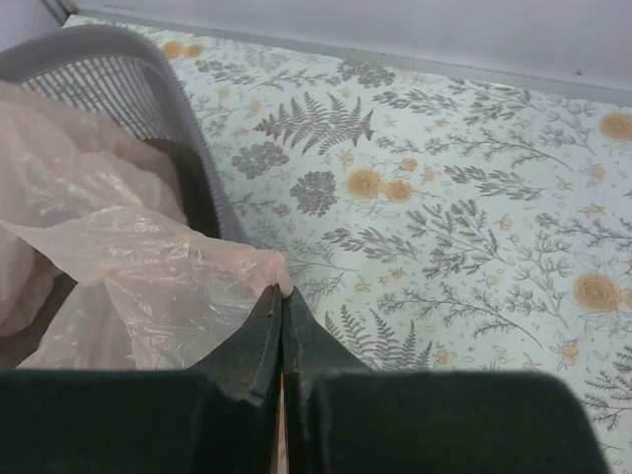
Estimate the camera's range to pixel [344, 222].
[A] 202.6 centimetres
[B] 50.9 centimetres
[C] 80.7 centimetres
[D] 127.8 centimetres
[B] 50.9 centimetres

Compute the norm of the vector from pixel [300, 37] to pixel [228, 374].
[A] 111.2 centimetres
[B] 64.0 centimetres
[B] 64.0 centimetres

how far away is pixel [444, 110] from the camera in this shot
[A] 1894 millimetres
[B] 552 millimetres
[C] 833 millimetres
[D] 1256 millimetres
[B] 552 millimetres

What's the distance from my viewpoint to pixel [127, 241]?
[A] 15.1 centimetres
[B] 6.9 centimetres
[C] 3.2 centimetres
[A] 15.1 centimetres

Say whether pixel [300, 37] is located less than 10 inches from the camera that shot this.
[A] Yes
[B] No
[B] No

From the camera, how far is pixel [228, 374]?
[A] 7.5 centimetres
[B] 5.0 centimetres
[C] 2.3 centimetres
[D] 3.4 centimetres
[A] 7.5 centimetres

